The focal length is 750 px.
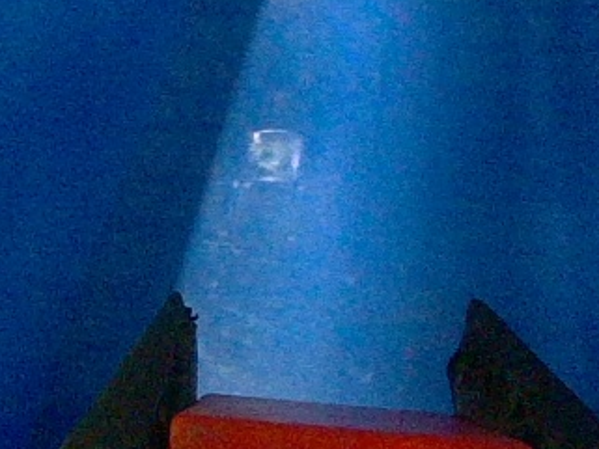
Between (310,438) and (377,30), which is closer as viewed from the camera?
(310,438)

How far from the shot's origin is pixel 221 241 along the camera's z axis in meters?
0.354

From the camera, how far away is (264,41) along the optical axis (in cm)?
42.3

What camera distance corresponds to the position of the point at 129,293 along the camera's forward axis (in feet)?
1.128

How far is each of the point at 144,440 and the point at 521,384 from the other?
40mm

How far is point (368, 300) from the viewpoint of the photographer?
1.080 feet

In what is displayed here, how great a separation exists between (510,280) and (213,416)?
26.9cm

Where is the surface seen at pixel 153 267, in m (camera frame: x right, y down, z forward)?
(-0.068, 0.020, 0.350)

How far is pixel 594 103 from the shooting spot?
371 millimetres

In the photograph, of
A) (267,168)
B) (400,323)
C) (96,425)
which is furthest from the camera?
(267,168)

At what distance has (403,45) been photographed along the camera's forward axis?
408 millimetres

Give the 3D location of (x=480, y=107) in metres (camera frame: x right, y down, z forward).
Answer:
(0.091, -0.059, 0.379)

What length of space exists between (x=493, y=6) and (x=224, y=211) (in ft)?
0.630

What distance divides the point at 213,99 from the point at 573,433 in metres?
0.346

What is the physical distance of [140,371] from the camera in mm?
78

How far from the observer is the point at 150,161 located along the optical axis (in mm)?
380

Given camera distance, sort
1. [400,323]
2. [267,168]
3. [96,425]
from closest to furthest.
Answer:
[96,425], [400,323], [267,168]

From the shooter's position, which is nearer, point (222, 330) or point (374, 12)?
point (222, 330)

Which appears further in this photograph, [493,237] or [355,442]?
[493,237]

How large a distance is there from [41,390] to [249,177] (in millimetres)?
138

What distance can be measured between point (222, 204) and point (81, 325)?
0.288 feet

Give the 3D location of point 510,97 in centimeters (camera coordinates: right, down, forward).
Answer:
(10.6, -6.4, 38.0)

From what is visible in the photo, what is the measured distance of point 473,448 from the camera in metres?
0.081
